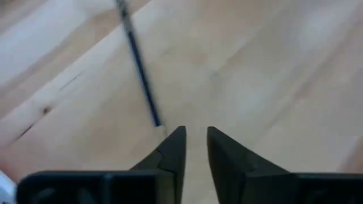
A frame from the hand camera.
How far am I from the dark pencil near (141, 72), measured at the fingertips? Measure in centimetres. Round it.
8 cm
